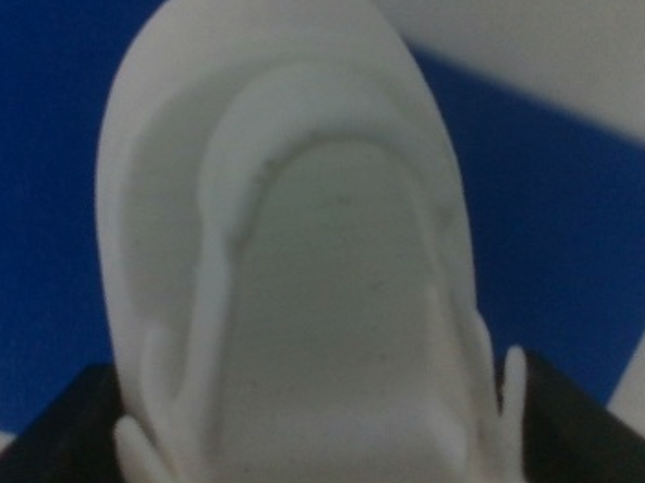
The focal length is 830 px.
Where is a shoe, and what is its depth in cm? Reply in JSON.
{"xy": [316, 428], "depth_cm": 14.5}
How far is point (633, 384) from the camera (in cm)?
18.4
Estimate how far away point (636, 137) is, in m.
0.170
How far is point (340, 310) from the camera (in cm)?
14.6
